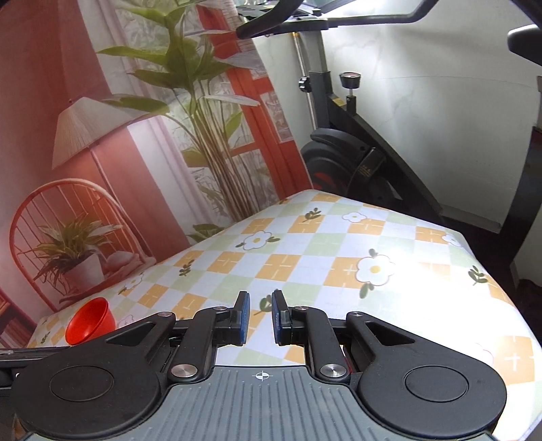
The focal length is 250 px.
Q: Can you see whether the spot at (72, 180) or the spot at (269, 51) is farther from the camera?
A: The spot at (269, 51)
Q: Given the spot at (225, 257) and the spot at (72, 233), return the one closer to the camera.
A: The spot at (225, 257)
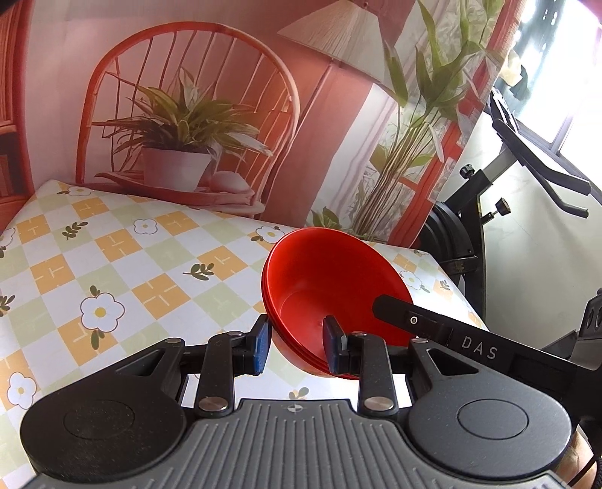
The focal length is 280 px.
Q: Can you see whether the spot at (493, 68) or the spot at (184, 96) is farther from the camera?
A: The spot at (493, 68)
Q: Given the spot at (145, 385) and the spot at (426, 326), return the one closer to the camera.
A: The spot at (145, 385)
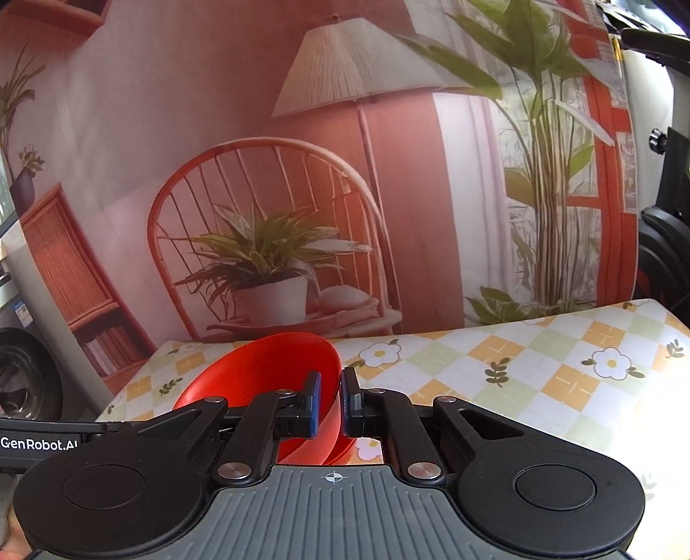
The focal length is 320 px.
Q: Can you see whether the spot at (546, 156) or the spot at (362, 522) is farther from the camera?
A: The spot at (546, 156)
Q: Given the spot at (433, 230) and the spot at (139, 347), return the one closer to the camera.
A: The spot at (433, 230)
